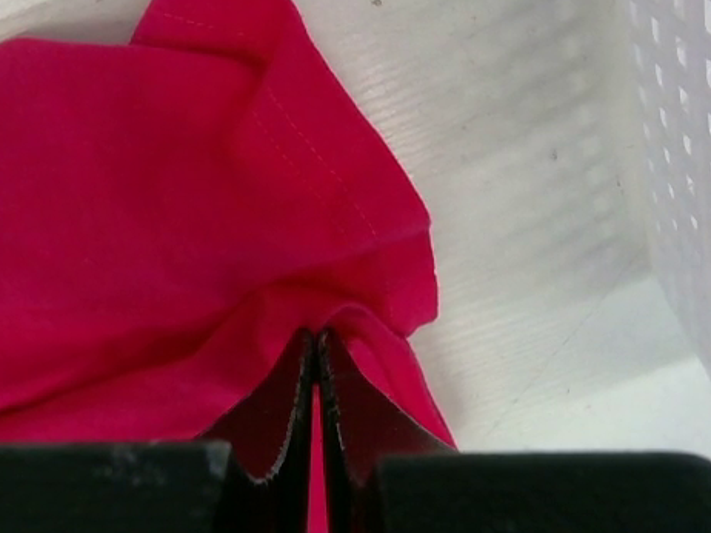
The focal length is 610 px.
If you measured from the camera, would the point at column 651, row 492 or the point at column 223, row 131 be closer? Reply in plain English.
The point at column 651, row 492 is nearer.
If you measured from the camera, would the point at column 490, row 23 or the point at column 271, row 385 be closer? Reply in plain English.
The point at column 271, row 385 is nearer.
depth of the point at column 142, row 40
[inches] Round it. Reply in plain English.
It's 5 in away.
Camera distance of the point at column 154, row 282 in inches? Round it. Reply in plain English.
Roughly 6 in from the viewpoint.
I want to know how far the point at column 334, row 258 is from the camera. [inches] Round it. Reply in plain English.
6 in from the camera.
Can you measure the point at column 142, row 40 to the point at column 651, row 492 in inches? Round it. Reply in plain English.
Looks like 5 in.
